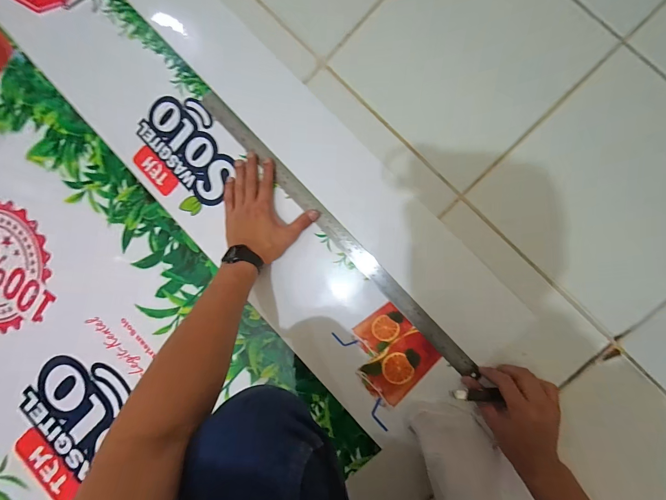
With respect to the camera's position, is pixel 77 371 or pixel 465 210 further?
pixel 77 371

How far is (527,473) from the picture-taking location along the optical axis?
38.1 centimetres

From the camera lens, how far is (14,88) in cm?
55.0

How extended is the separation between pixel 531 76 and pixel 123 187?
70.8cm

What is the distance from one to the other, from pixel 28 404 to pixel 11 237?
0.315m

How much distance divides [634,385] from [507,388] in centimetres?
18.7

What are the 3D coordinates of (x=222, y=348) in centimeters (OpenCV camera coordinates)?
(-12.5, 11.1, 33.5)

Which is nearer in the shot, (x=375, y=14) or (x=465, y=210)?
(x=465, y=210)

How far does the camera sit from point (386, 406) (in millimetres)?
466

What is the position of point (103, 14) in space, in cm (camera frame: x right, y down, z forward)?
(-40.2, -41.2, 52.1)

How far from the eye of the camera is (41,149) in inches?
21.36

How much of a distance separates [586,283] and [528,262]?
14.1cm

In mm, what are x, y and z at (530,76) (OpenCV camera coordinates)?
(318, -280, 478)

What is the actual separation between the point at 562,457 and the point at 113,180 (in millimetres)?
888

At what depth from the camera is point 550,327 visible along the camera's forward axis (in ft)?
1.387

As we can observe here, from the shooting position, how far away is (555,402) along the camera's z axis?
1.300ft

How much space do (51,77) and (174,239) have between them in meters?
0.372

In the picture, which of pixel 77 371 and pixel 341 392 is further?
pixel 77 371

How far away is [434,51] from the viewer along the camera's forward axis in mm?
550

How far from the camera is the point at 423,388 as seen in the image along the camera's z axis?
1.485 ft

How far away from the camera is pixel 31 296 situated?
55.1 centimetres

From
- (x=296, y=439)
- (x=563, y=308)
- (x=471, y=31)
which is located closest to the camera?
(x=296, y=439)

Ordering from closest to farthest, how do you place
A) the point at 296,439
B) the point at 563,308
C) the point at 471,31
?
the point at 296,439 < the point at 563,308 < the point at 471,31
